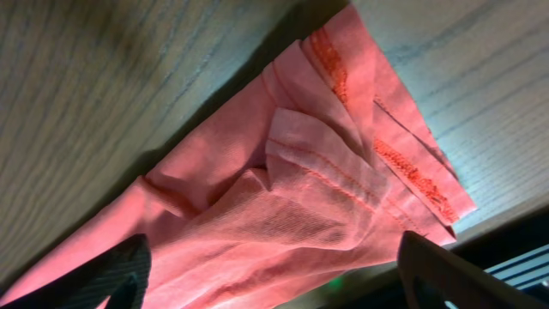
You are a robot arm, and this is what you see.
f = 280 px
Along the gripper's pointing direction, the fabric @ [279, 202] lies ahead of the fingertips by 29 mm.
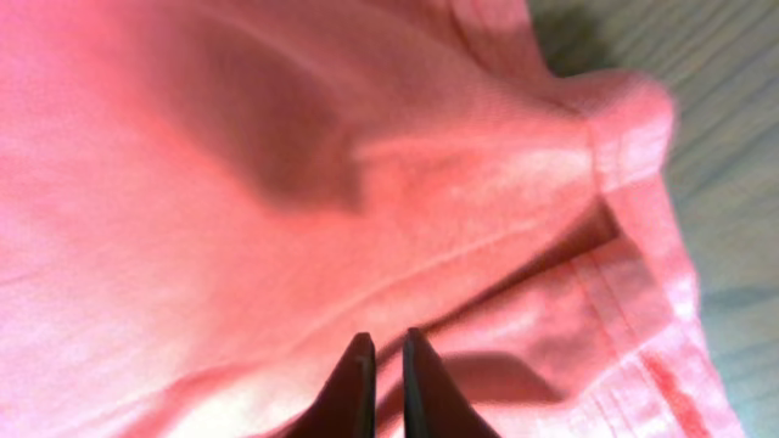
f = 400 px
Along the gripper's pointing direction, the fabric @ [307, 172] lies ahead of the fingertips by 41 mm.
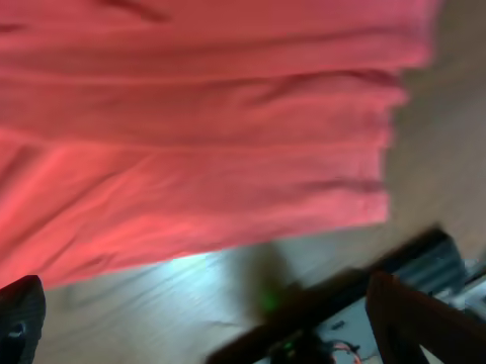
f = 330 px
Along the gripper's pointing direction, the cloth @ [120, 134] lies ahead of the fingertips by 197 mm.
